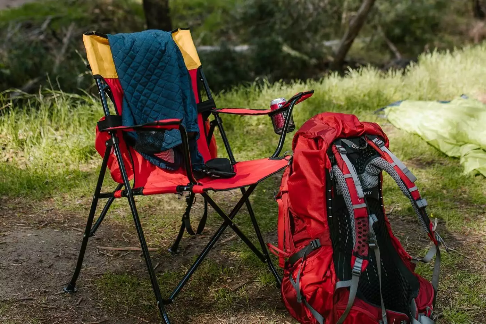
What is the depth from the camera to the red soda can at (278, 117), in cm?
233.6
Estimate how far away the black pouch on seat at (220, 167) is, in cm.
219.5
